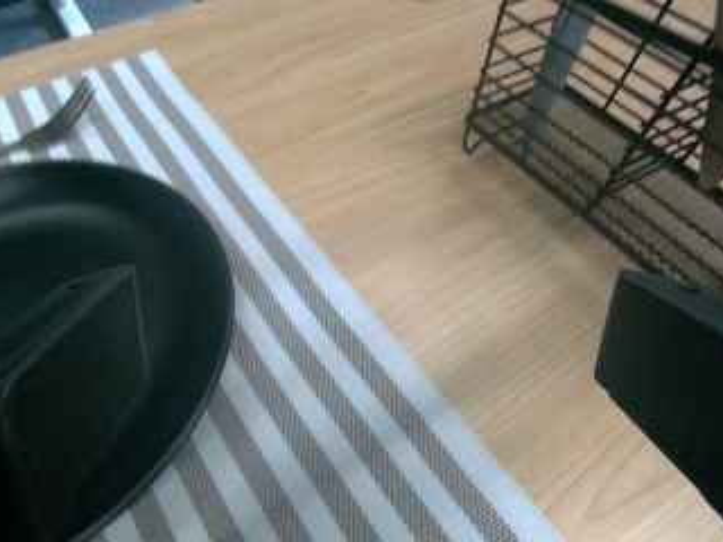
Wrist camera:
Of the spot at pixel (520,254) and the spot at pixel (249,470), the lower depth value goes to the spot at pixel (249,470).
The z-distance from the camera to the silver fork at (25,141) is 0.31 meters.
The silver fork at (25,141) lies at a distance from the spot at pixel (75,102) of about 0.04 meters.
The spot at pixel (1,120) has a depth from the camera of 0.32 meters.
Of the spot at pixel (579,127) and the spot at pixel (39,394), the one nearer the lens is the spot at pixel (39,394).
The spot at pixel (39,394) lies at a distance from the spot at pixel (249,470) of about 0.16 meters.
